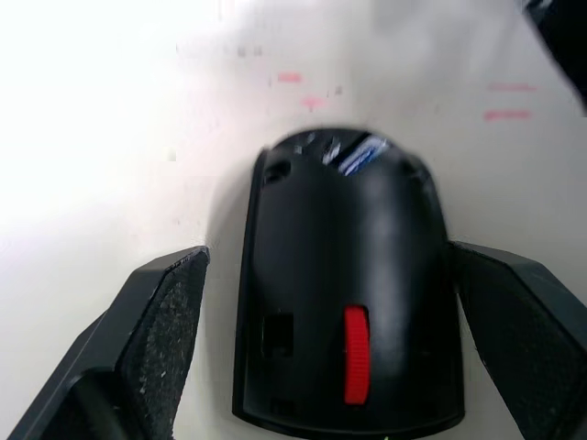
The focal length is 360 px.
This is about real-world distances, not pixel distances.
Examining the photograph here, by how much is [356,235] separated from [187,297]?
0.046 m

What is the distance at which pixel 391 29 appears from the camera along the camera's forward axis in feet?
0.655

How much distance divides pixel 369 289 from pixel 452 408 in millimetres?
34

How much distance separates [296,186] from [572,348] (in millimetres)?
76

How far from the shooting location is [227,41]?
0.192m

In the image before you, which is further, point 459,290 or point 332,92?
point 332,92

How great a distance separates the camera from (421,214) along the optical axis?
0.106 metres

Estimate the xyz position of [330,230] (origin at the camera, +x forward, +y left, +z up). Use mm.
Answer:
(99, -10, -3)

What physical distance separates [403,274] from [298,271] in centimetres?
2.7

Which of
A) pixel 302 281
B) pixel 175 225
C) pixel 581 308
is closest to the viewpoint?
pixel 581 308

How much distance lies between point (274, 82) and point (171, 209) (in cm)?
8.3

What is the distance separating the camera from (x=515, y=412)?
0.073 metres

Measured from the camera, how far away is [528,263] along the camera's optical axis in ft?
0.247

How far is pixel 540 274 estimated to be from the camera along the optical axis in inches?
2.81

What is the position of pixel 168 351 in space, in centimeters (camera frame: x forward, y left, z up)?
(7.1, 2.5, -2.6)

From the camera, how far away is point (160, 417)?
2.59 inches

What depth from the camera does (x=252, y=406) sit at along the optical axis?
0.279ft

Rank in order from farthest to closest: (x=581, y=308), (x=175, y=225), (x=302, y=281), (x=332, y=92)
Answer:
(x=332, y=92) → (x=175, y=225) → (x=302, y=281) → (x=581, y=308)

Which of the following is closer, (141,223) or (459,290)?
(459,290)

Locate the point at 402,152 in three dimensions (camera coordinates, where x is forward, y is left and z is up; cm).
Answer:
(11.6, -3.5, 2.2)

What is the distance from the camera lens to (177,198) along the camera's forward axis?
0.135 m

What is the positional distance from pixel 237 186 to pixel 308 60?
87 mm

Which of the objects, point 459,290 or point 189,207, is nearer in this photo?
point 459,290
